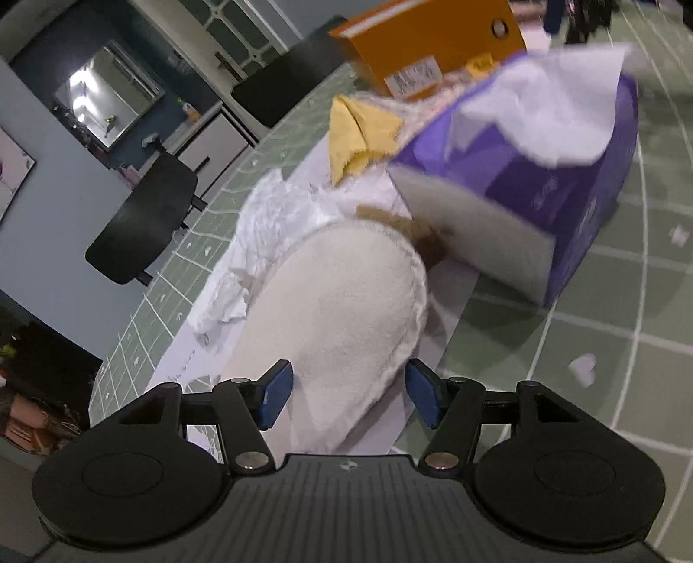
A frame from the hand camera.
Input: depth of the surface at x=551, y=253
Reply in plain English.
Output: From the viewpoint of this photo, the surface at x=551, y=253 is 10.1 centimetres away.
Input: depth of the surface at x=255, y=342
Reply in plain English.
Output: From the viewpoint of this photo, the surface at x=255, y=342 is 19.5 centimetres away.
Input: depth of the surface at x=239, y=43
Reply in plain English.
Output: From the viewpoint of this photo, the surface at x=239, y=43 is 128.2 centimetres away.
